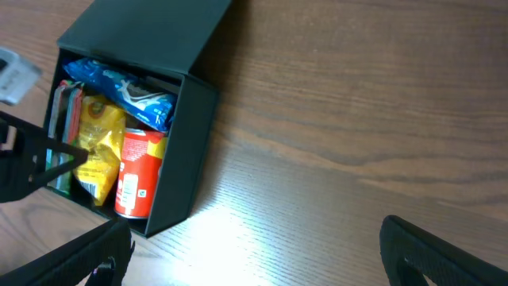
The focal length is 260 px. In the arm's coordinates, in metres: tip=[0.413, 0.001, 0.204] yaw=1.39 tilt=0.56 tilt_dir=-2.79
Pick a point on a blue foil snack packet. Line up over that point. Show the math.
Blue foil snack packet: pixel (141, 98)
Going straight down, the gripper lands at: (309, 180)
Gap right in the image ≈ -0.169 m
Gap up in the image ≈ 0.089 m
Image right, in the arm's axes = (cos(yaw), sin(yaw)) = (cos(1.39), sin(1.39)) = (0.180, 0.984)
Image up, in the arm's axes = (-sin(yaw), cos(yaw)) = (-0.984, 0.180)
Move = gap right × image right + gap up × image up = -0.169 × (0.180, 0.984) + 0.089 × (-0.984, 0.180) = (-0.118, -0.150) m
Target = tip + move = (0.413, 0.001) + (-0.118, -0.150) = (0.295, -0.149) m
Length of the move = √((-0.118)² + (-0.150)²) = 0.191 m
Already lined up (within 0.02 m)? 0.191 ≥ 0.02, so no
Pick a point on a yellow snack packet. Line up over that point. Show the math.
Yellow snack packet: pixel (103, 116)
Going straight down, the gripper lands at: (309, 180)
Gap right in the image ≈ -0.227 m
Gap up in the image ≈ 0.073 m
Image right, in the arm's axes = (cos(yaw), sin(yaw)) = (cos(1.39), sin(1.39)) = (0.180, 0.984)
Image up, in the arm's axes = (-sin(yaw), cos(yaw)) = (-0.984, 0.180)
Move = gap right × image right + gap up × image up = -0.227 × (0.180, 0.984) + 0.073 × (-0.984, 0.180) = (-0.113, -0.210) m
Target = tip + move = (0.413, 0.001) + (-0.113, -0.210) = (0.300, -0.209) m
Length of the move = √((-0.113)² + (-0.210)²) = 0.238 m
Already lined up (within 0.02 m)? 0.238 ≥ 0.02, so no
